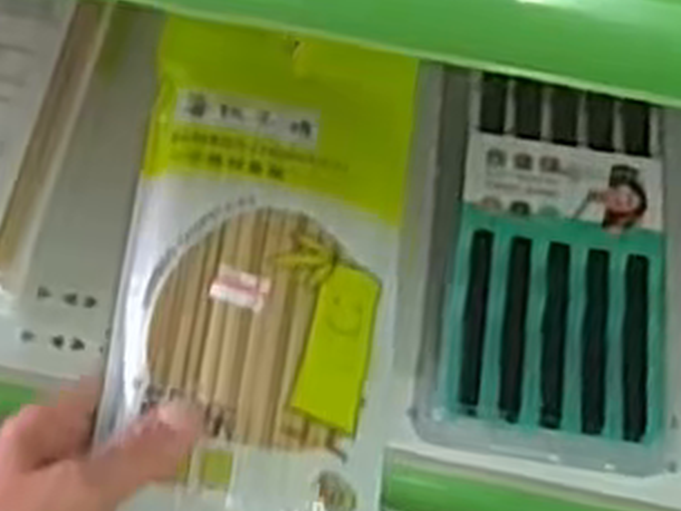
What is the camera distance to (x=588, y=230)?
0.696 meters

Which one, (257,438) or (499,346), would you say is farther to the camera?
(499,346)

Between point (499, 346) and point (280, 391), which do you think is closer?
point (280, 391)

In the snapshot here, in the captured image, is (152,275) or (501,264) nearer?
(152,275)

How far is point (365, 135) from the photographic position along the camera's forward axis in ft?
2.191

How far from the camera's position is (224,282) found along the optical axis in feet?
1.944

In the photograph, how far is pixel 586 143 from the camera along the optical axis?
2.391 feet

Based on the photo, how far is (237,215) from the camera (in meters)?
0.609

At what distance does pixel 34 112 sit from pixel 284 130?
0.473 ft

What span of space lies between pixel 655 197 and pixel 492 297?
105mm

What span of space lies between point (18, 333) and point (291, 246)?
0.149 meters

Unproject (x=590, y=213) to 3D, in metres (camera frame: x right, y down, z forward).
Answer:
(0.125, -0.021, 0.702)

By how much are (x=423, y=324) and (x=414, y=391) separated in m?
0.036

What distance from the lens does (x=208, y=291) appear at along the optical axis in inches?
23.21

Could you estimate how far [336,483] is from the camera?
0.562m

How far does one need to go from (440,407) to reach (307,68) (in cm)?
17.5

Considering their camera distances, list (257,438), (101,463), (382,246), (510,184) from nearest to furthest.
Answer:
(101,463) → (257,438) → (382,246) → (510,184)

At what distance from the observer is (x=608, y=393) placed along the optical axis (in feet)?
2.137

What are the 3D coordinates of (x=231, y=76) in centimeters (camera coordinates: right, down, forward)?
(-5.2, -8.5, 65.7)

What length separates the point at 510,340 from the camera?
66.3 cm

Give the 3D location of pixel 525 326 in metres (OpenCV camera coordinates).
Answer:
(0.088, 0.034, 0.668)

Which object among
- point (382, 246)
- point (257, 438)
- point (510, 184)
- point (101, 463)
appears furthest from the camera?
point (510, 184)

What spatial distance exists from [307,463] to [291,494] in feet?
0.050
